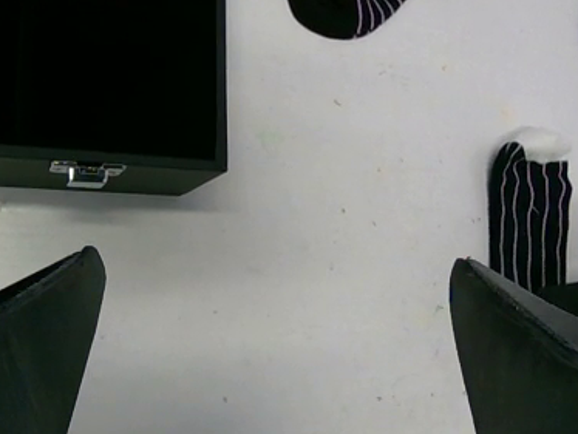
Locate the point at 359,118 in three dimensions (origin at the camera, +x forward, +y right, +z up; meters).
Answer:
(0.423, 0.050, 0.070)

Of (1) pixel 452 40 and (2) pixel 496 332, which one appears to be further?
(1) pixel 452 40

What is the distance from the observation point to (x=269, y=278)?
37.7cm

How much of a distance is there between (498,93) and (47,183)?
1.174 feet

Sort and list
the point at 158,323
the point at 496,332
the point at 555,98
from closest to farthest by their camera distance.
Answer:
the point at 496,332 < the point at 158,323 < the point at 555,98

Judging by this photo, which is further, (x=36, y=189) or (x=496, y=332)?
(x=36, y=189)

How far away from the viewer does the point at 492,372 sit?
11.8 cm

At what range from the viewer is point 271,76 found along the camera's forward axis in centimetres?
39.6

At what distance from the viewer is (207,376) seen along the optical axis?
35.2cm

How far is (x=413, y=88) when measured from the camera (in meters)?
0.449

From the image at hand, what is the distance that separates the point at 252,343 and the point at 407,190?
0.159 m

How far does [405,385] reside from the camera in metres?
0.413

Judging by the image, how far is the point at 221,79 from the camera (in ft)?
0.966

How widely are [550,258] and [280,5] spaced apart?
293 millimetres

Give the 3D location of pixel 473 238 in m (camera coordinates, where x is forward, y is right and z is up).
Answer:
(0.458, 0.140, -0.016)

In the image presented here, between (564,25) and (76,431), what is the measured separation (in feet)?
1.693

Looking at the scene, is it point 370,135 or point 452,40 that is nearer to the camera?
point 370,135

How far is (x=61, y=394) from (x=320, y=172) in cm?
29.3

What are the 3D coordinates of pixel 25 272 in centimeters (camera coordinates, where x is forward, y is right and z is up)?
(31.4, -13.6, -2.9)

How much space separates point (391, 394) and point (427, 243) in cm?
10.9

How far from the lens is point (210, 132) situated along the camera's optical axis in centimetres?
29.3

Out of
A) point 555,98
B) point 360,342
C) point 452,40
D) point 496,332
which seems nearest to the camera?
point 496,332

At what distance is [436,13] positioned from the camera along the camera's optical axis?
1.543ft
